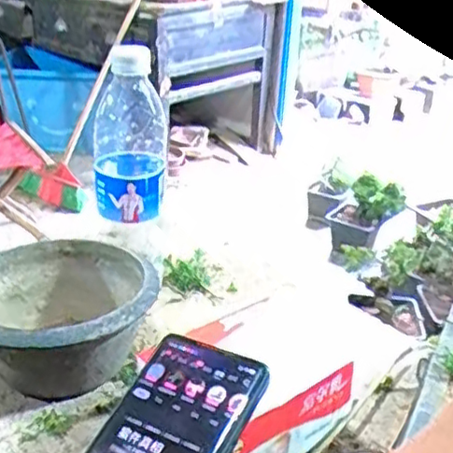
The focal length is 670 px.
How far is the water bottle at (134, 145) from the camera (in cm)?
55.9
